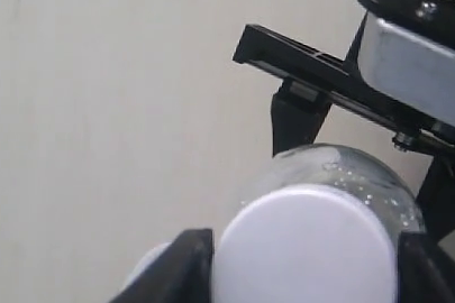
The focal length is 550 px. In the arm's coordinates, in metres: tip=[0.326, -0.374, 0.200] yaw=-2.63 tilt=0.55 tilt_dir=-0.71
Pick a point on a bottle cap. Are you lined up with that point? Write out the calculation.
Bottle cap: at (308, 285)
Spot straight below the gripper: (312, 273)
Offset right in the image ≈ 0.002 m
Offset up in the image ≈ -0.001 m
Image right, in the arm's axes = (cos(yaw), sin(yaw)) = (cos(-2.63), sin(-2.63)) = (-0.872, -0.490)
Image up, in the arm's axes = (-sin(yaw), cos(yaw)) = (0.490, -0.872)
Move = offset right · image right + offset up · image up = 0.002 · (-0.872, -0.490) + (-0.001) · (0.490, -0.872) = (-0.002, 0.000) m
Target = tip + move = (0.326, -0.374) + (-0.002, 0.000) = (0.324, -0.374) m
Length of the move = √((-0.002)² + 0.000²) = 0.002 m
Lined up (within 0.02 m)? 0.002 < 0.02, so yes
